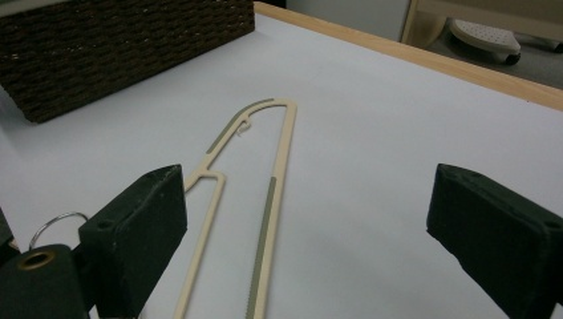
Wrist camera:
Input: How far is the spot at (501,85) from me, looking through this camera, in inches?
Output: The spot at (501,85) sits about 16.1 in away.
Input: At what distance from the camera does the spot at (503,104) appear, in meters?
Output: Maybe 0.349 m.
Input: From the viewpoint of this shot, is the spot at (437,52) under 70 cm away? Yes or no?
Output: No
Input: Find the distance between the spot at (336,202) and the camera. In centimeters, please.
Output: About 26.1 cm.
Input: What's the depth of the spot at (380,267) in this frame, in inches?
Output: 8.6 in or so.
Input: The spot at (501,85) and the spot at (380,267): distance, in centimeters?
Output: I'd say 36.0 cm.
